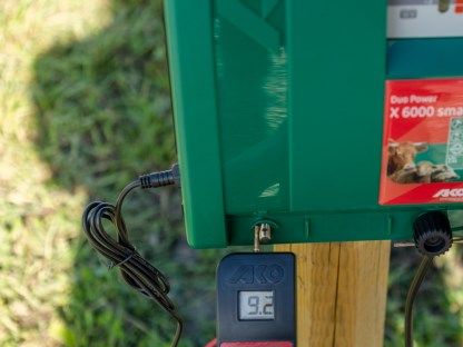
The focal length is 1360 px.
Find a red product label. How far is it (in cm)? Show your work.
Pixel: (434, 139)
Endpoints: (411, 204), (456, 78)
Span in pixels = sqrt((456 - 411)^2 + (204 - 78)^2) = 134 px
Physical span: about 11.7 cm
Depth = focal length * physical span / span in pixels = 1360 * 11.7 / 134 = 118.7 cm
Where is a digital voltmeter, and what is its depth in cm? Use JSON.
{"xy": [257, 318], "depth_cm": 125.0}
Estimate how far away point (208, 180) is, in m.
1.189
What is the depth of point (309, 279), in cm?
138.8
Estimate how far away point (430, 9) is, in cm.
113.4
